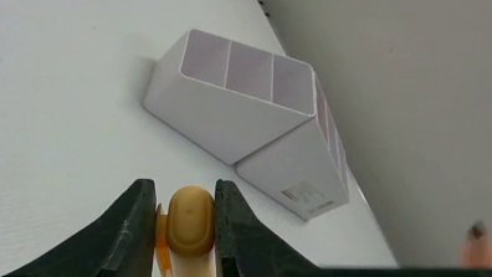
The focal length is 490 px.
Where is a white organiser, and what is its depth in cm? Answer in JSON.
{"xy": [232, 96], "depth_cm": 52.3}
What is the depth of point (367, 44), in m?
0.879
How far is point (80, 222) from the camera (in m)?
0.427
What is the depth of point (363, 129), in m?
0.896
